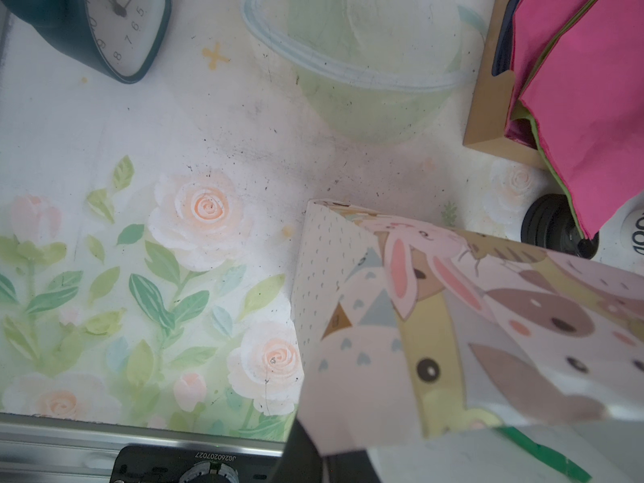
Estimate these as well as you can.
### Tell me the distance between the camera and the spot at pixel (205, 400).
Looking through the camera, the spot at pixel (205, 400) is about 30.4 centimeters away.

### What's the distance between the spot at pixel (205, 400) and the clock at (115, 37)?
distance from the spot at pixel (205, 400) to the clock at (115, 37) is roughly 32.4 centimeters

### Figure out whether the clock at (115, 37) or the spot at pixel (211, 75) is nearer the camera.
Of the spot at pixel (211, 75) and the clock at (115, 37), the lower depth value goes to the clock at (115, 37).

### Can you tell if the spot at pixel (145, 353) is closer to the camera than the spot at pixel (125, 21)?
no

### Are the camera and the spot at pixel (292, 352) less than 60 centimeters apart?
yes

### So how far is the spot at pixel (211, 75) from the spot at pixel (125, 21)?
The distance of the spot at pixel (211, 75) from the spot at pixel (125, 21) is about 6.8 centimeters.

